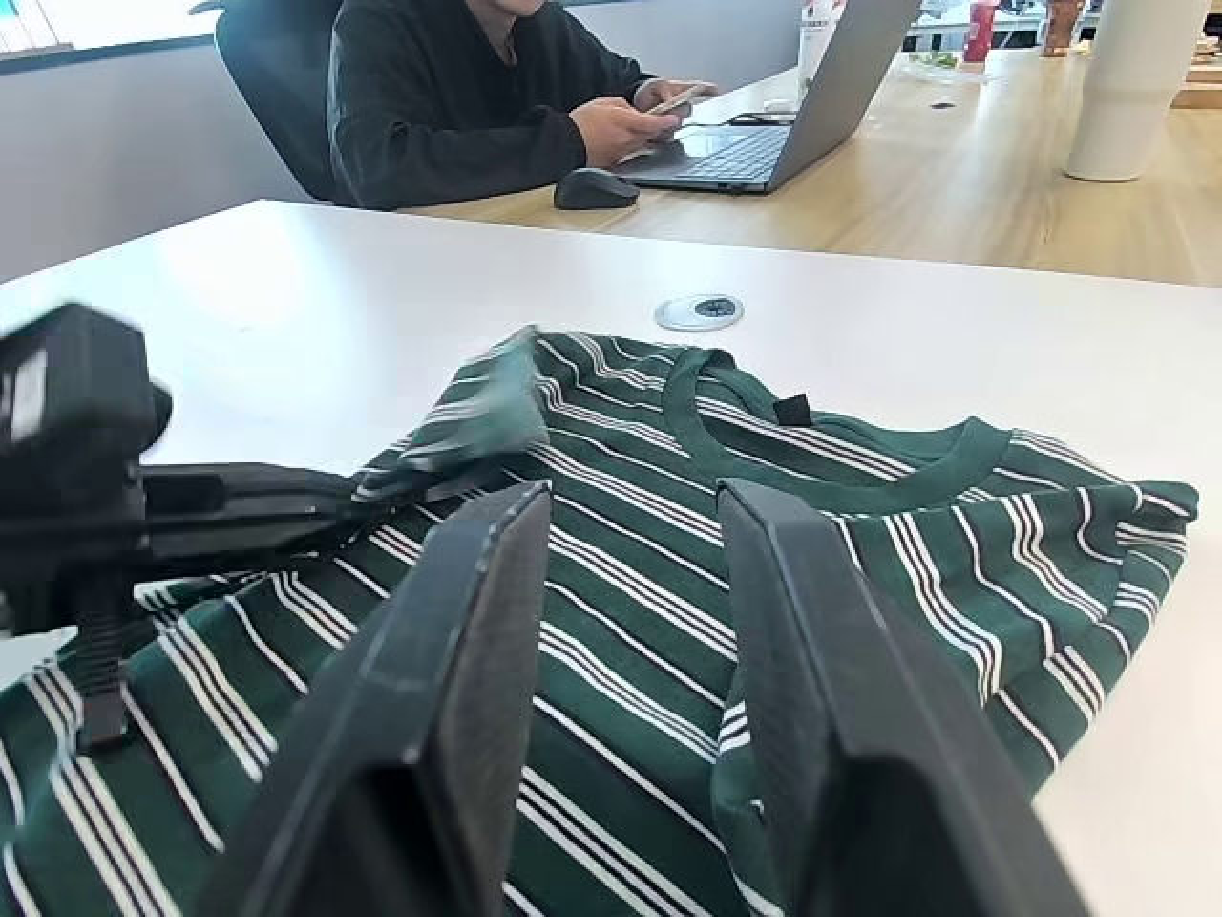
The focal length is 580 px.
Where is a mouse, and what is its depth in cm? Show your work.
Position in the image: (587, 190)
Endpoints: (556, 189), (636, 189)
Size in pixels = 636 - 556 = 80 px
True size ≈ 8.7 cm
Distance = focal length × true size / size in pixels = 580 × 8.7 / 80 = 63.1 cm
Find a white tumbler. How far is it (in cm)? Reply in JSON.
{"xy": [1148, 37], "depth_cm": 44.6}
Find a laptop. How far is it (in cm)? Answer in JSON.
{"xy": [812, 138], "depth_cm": 63.7}
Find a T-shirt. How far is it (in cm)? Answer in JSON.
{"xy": [1033, 562], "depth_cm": 19.1}
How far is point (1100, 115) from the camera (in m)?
0.492
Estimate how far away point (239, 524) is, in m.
0.207
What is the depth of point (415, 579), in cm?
7.0
